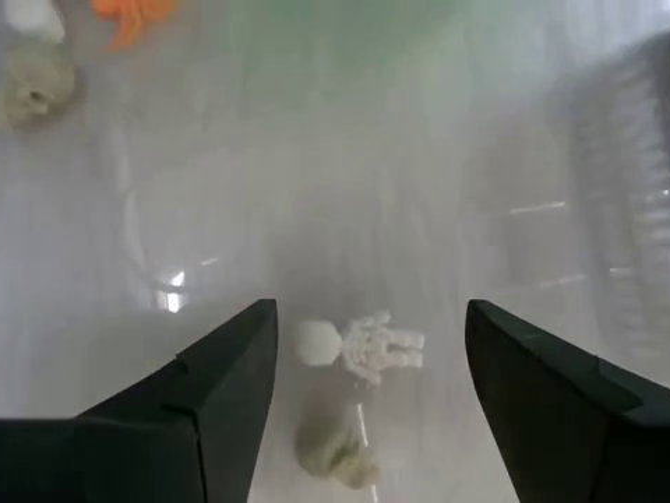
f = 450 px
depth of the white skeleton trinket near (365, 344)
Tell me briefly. 12.9 centimetres or so.
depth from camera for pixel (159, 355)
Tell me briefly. Its depth is about 12.5 centimetres.
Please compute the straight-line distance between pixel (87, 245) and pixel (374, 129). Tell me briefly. About 8.9 centimetres, straight-line.
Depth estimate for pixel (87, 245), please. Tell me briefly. Somewhere near 12.4 centimetres.
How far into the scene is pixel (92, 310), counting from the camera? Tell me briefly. 12.3 centimetres.
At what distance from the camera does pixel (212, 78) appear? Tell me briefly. Roughly 13.2 centimetres from the viewpoint.
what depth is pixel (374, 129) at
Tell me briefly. Close to 13.8 centimetres.
